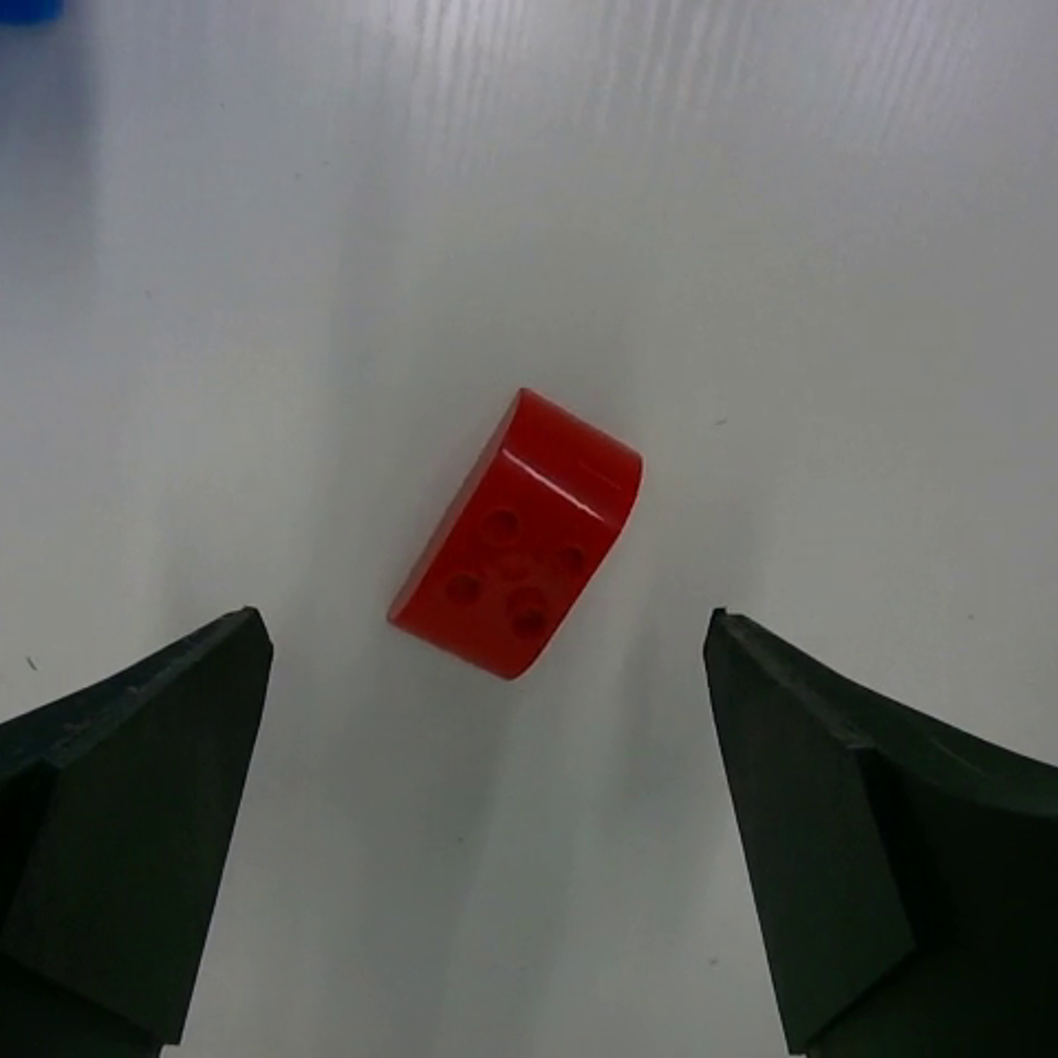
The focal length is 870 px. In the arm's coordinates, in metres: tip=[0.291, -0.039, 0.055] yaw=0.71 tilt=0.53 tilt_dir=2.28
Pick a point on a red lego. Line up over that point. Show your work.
Red lego: at (543, 505)
Spot straight below the gripper: (491, 565)
Gap right in the image ≈ 0.011 m
Gap up in the image ≈ 0.013 m
Image right, in the arm's axes = (cos(yaw), sin(yaw)) = (cos(0.71), sin(0.71)) = (0.758, 0.652)
Image up, in the arm's axes = (-sin(yaw), cos(yaw)) = (-0.652, 0.758)
Move = gap right · image right + gap up · image up = 0.011 · (0.758, 0.652) + 0.013 · (-0.652, 0.758) = (0.000, 0.017) m
New position = tip + move = (0.291, -0.039) + (0.000, 0.017) = (0.291, -0.022) m
Distance to move = √(0.000² + 0.017²) = 0.017 m
Lined up before moving (within 0.02 m)? 0.017 < 0.02, so yes
